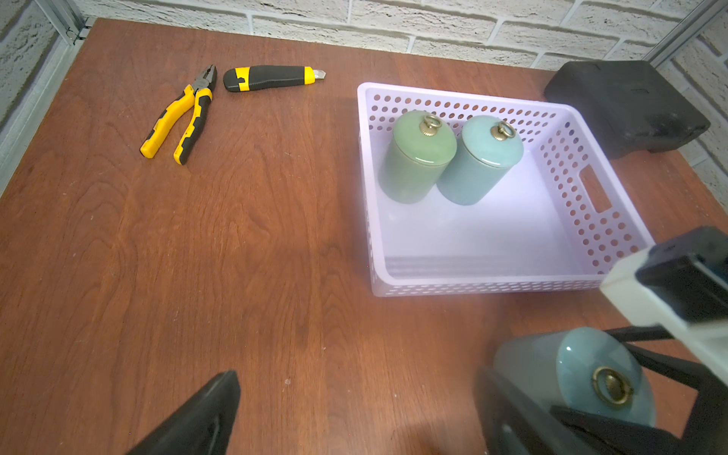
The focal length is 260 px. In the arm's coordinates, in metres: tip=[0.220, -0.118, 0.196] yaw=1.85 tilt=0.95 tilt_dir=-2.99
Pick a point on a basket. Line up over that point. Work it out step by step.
Basket: pixel (534, 239)
Spot straight below the gripper: (327, 374)
Gap right in the image ≈ 0.292 m
Gap up in the image ≈ 0.163 m
Image right, in the arm's axes = (cos(yaw), sin(yaw)) = (cos(1.85), sin(1.85)) = (-0.276, 0.961)
Image up, in the arm's axes = (-sin(yaw), cos(yaw)) = (-0.961, -0.276)
Move = gap right × image right + gap up × image up = 0.292 × (-0.276, 0.961) + 0.163 × (-0.961, -0.276) = (-0.237, 0.236) m
New position = tip + move = (0.220, -0.118) + (-0.237, 0.236) = (-0.017, 0.118) m
Distance to move = √((-0.237)² + 0.236²) = 0.334 m
Lined up already (within 0.02 m)? 0.334 ≥ 0.02, so no
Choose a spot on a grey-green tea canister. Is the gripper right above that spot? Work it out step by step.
Grey-green tea canister: pixel (423, 146)
Spot straight below the gripper: (327, 374)
Gap right in the image ≈ 0.092 m
Gap up in the image ≈ 0.218 m
Image right, in the arm's axes = (cos(yaw), sin(yaw)) = (cos(1.85), sin(1.85)) = (-0.276, 0.961)
Image up, in the arm's axes = (-sin(yaw), cos(yaw)) = (-0.961, -0.276)
Move = gap right × image right + gap up × image up = 0.092 × (-0.276, 0.961) + 0.218 × (-0.961, -0.276) = (-0.235, 0.028) m
New position = tip + move = (0.220, -0.118) + (-0.235, 0.028) = (-0.015, -0.090) m
Distance to move = √((-0.235)² + 0.028²) = 0.237 m
Lined up (within 0.02 m)? 0.237 ≥ 0.02, so no
